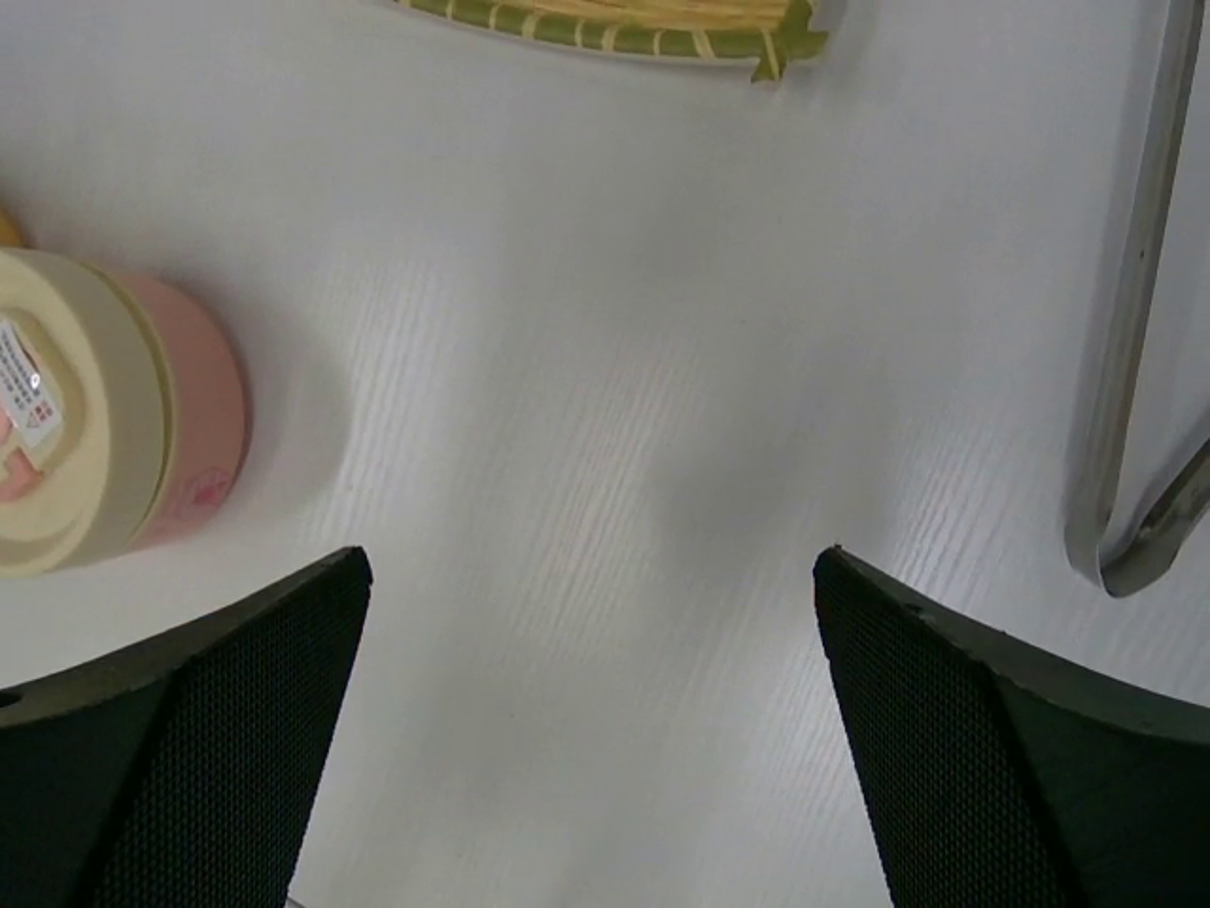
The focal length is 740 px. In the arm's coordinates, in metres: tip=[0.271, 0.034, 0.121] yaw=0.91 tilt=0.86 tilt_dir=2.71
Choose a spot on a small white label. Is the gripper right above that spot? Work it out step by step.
Small white label: pixel (27, 398)
Spot straight below the gripper: (672, 506)
Gap right in the picture ≈ -0.210 m
Gap up in the picture ≈ 0.036 m
Picture right, in the arm's axes = (cos(yaw), sin(yaw)) = (cos(0.91), sin(0.91)) = (0.614, 0.790)
Picture up, in the arm's axes = (-sin(yaw), cos(yaw)) = (-0.790, 0.614)
Move = gap right × picture right + gap up × picture up = -0.210 × (0.614, 0.790) + 0.036 × (-0.790, 0.614) = (-0.157, -0.144) m
New position = tip + move = (0.271, 0.034) + (-0.157, -0.144) = (0.114, -0.110) m
Distance to move = √((-0.157)² + (-0.144)²) = 0.213 m
Lined up (within 0.02 m)? 0.213 ≥ 0.02, so no
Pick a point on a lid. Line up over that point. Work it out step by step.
Lid: pixel (82, 398)
Spot straight below the gripper: (672, 506)
Gap right in the picture ≈ -0.187 m
Gap up in the picture ≈ 0.036 m
Picture right, in the arm's axes = (cos(yaw), sin(yaw)) = (cos(0.91), sin(0.91)) = (0.614, 0.790)
Picture up, in the arm's axes = (-sin(yaw), cos(yaw)) = (-0.790, 0.614)
Move = gap right × picture right + gap up × picture up = -0.187 × (0.614, 0.790) + 0.036 × (-0.790, 0.614) = (-0.143, -0.126) m
New position = tip + move = (0.271, 0.034) + (-0.143, -0.126) = (0.128, -0.092) m
Distance to move = √((-0.143)² + (-0.126)²) = 0.191 m
Already lined up (within 0.02 m)? 0.191 ≥ 0.02, so no
